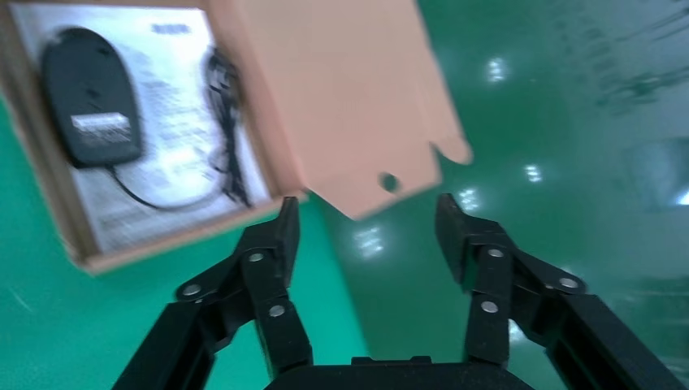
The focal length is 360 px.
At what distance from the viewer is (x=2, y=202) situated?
0.831 feet

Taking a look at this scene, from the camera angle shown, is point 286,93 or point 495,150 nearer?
point 286,93

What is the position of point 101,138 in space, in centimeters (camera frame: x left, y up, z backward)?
(19.8, 4.9, -28.3)

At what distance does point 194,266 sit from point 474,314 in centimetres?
28.8

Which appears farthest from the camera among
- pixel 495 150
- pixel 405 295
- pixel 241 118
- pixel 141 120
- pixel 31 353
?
pixel 495 150

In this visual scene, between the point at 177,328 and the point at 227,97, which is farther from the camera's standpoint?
the point at 227,97

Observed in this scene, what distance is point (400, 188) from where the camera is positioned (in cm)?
39.5

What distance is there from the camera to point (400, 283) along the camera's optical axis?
0.454 m

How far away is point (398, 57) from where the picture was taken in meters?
0.408

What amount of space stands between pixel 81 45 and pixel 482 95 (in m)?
0.499

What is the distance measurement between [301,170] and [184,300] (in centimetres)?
25.5

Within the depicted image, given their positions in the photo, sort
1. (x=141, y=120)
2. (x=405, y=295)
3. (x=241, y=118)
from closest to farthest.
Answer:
(x=141, y=120)
(x=241, y=118)
(x=405, y=295)

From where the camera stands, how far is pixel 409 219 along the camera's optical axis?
0.477m

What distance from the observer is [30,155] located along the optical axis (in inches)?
10.35

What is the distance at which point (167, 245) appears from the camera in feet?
0.983

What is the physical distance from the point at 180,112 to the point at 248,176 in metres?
0.087

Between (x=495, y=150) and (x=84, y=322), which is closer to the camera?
(x=84, y=322)

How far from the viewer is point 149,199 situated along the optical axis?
308mm

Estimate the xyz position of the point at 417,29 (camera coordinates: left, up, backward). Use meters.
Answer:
(-0.085, 0.204, -0.425)

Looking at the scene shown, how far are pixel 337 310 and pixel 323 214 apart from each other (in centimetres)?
10.9

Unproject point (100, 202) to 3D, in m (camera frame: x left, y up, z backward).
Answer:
(0.200, -0.003, -0.285)

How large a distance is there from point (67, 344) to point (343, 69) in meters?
0.337

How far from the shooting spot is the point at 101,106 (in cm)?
28.6
